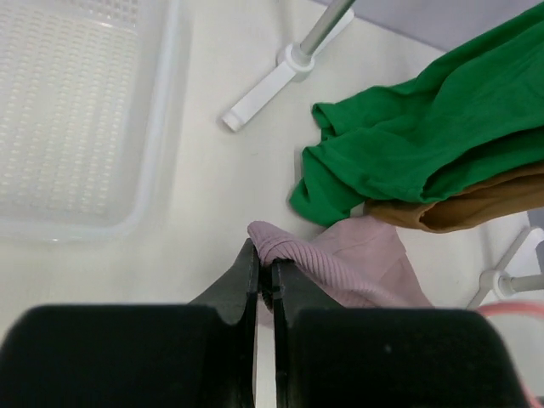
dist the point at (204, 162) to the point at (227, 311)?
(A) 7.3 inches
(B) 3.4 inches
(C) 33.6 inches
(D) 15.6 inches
D
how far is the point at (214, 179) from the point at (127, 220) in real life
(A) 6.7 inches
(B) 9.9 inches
A
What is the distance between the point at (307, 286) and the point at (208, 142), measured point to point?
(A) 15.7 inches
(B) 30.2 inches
A
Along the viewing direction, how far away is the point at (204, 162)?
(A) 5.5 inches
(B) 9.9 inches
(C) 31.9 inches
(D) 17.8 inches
D
